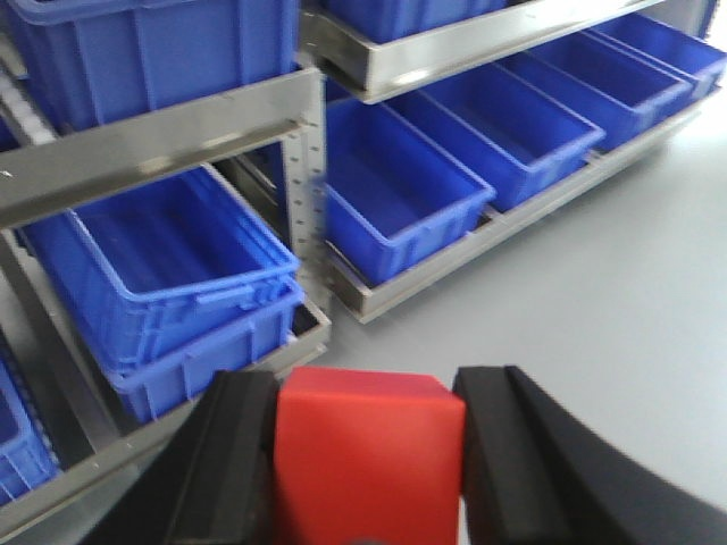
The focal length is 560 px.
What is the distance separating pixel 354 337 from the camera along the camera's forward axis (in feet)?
4.775

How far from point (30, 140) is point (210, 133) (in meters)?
0.219

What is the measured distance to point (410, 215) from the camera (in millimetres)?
1447

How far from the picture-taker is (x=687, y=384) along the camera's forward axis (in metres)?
1.342

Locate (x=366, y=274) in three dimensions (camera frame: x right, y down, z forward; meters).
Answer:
(0.009, 0.048, 1.268)

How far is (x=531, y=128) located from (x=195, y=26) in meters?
1.234

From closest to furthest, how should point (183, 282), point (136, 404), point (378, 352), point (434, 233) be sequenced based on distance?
point (136, 404)
point (183, 282)
point (434, 233)
point (378, 352)

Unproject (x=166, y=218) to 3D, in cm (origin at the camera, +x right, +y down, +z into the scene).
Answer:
(-43.6, -7.7, 125.3)

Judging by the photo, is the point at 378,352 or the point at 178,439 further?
the point at 378,352

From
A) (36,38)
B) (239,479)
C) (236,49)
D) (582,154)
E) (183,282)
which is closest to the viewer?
(239,479)

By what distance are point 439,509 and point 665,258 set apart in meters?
1.858

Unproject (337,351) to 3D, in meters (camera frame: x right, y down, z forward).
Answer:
(-0.061, 0.250, 1.418)

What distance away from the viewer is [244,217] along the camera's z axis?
1.091 m

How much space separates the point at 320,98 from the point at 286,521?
882mm

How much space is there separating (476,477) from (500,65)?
72.59 inches

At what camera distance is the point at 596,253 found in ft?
5.705

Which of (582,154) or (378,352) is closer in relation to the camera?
(378,352)

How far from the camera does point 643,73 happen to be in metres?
1.899

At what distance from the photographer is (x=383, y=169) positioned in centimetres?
156.9

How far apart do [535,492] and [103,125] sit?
0.718m

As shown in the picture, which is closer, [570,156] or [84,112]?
[84,112]

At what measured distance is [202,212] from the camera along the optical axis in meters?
1.194

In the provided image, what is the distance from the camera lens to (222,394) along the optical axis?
0.105 metres
